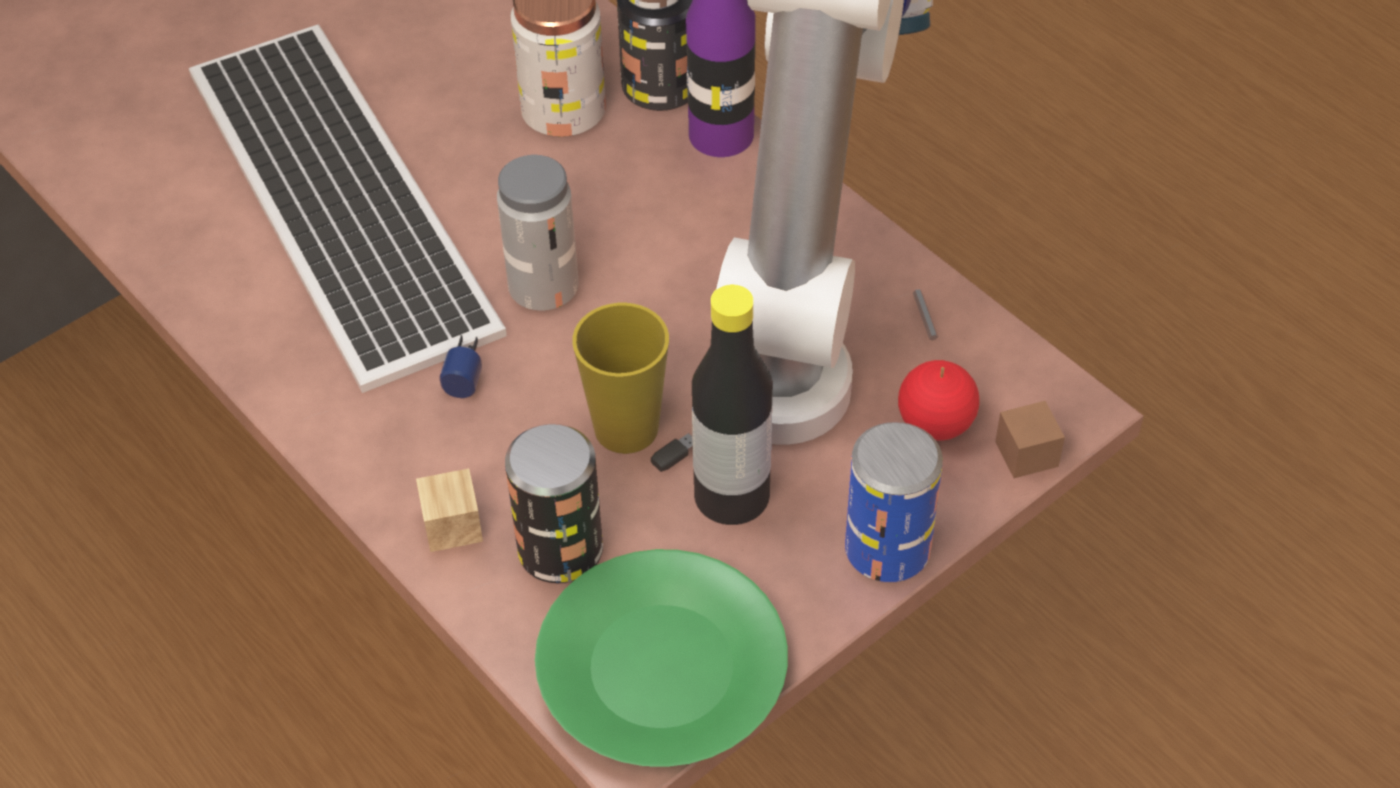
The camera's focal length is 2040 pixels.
<question>How far off is the block at pixel <449, 510> from whoever took this picture in m? Round it.</question>
<answer>1.5 m.</answer>
<question>The can at pixel <892, 501> vs the spot at pixel <1233, 114>: is the first one farther from the camera? Yes or no?</question>
<answer>No.</answer>
<question>i need the depth for the plate at pixel <661, 657>
In m, please. Round it.</question>
<answer>1.5 m.</answer>
<question>How far from the camera would you say the spot at pixel <362, 162> is in m? Round it.</question>
<answer>1.8 m.</answer>
<question>Which object has the greater depth, the spot at pixel <340, 349> or the spot at pixel <375, 589>?</question>
<answer>The spot at pixel <375, 589>.</answer>
<question>Need the farther of the spot at pixel <171, 355> and the spot at pixel <195, 33> from the camera.</question>
<answer>The spot at pixel <171, 355>.</answer>
<question>What is the true 3D distance from the spot at pixel <375, 589> to the block at pixel <449, 510> in m? Round it.</question>
<answer>0.9 m.</answer>
